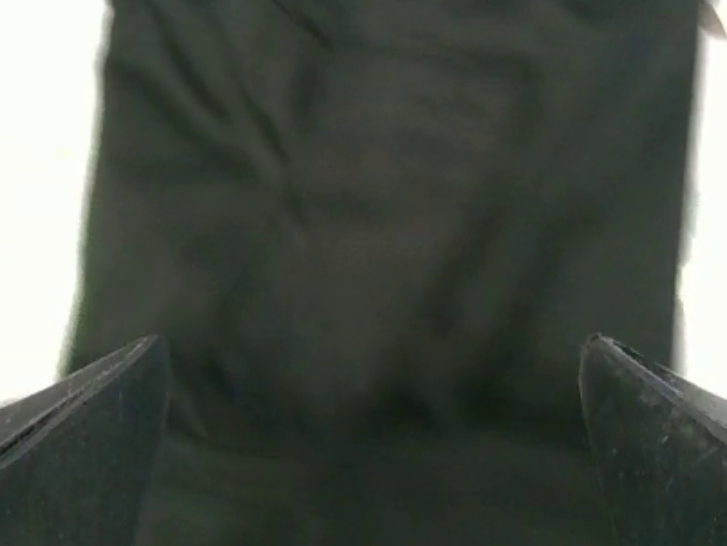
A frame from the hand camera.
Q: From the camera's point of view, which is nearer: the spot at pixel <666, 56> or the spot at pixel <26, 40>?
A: spot at pixel <666, 56>
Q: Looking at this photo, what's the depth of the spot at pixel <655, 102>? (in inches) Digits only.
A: 8.7
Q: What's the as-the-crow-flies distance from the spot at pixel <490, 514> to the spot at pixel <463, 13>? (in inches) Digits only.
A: 6.5
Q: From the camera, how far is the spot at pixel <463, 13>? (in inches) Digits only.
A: 9.3
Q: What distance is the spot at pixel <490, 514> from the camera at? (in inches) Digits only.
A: 8.8
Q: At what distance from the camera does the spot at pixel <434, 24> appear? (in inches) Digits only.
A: 9.4
